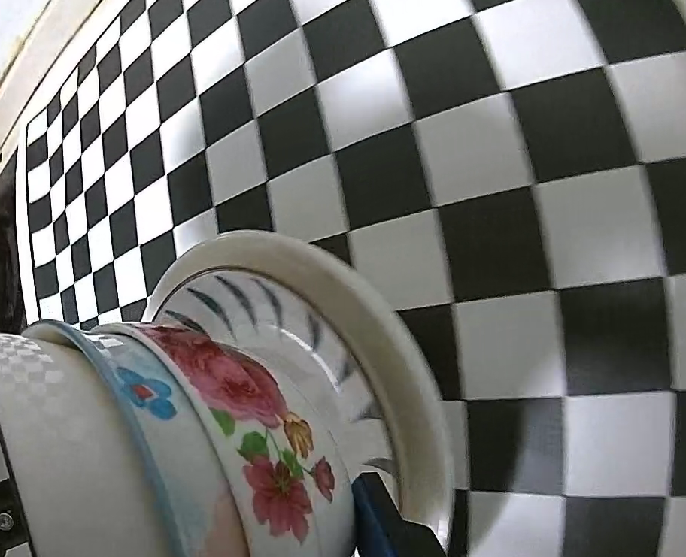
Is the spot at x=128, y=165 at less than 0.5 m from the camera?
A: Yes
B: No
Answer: A
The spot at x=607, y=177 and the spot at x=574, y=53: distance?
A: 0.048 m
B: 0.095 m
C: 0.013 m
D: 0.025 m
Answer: A
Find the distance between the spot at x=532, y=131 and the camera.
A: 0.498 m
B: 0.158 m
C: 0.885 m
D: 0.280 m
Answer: B
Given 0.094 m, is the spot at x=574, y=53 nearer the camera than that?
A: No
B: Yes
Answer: A
